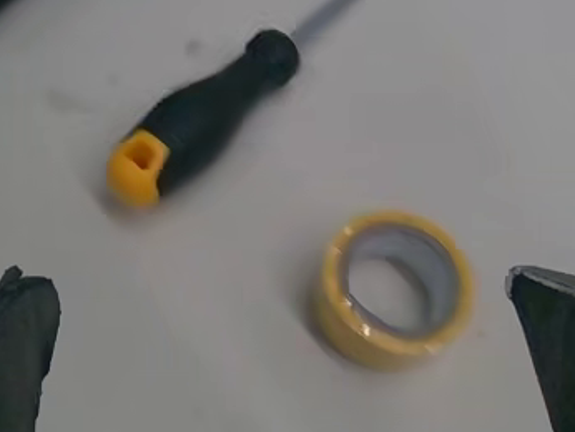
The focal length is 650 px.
Determine whether the tape roll located at (396, 238) is down or up from the screwdriver handle located at (188, 130) in the image. Return JSON.

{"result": "down"}

Quick check: is the screwdriver handle located at (188, 130) less than 50 mm wide? Return JSON.

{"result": true}

To get to the screwdriver handle located at (188, 130), must the tape roll located at (396, 238) move right or left in the picture? Return JSON.

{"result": "left"}

